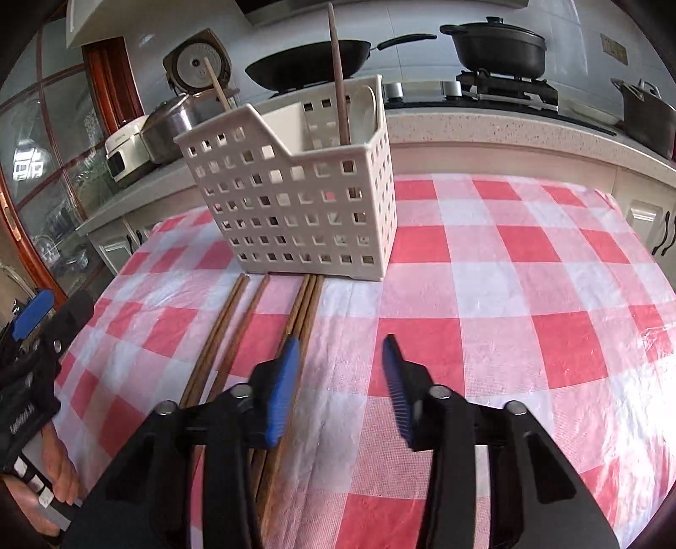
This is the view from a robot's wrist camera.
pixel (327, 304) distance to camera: 20.0 centimeters
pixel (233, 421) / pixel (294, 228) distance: 14.9 centimeters
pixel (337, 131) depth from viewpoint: 20.0 centimeters
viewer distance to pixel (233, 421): 6.4 centimeters
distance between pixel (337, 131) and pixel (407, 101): 26.2 centimeters
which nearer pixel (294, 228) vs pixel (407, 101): pixel (294, 228)
